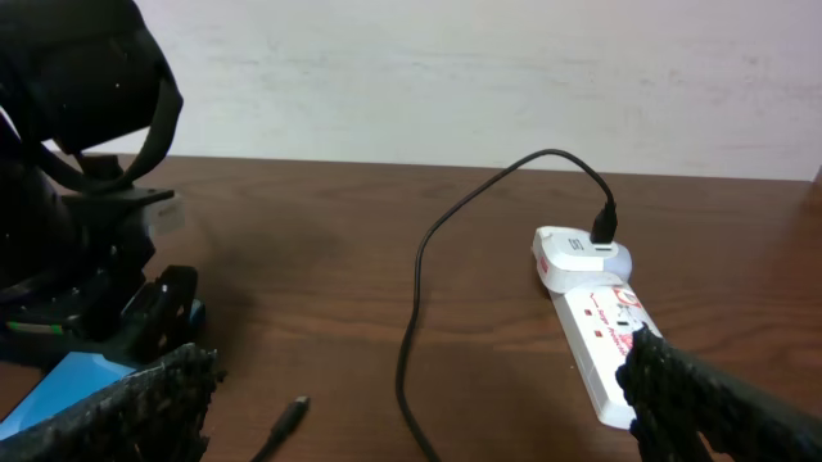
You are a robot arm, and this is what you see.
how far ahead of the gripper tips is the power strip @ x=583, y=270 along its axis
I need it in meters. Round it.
~0.21 metres
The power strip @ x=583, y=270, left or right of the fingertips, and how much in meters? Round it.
0.14 metres to the right
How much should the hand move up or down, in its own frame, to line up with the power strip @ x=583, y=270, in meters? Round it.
0.09 metres down
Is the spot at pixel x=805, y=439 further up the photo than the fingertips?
no
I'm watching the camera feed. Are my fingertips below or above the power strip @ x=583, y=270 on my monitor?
below
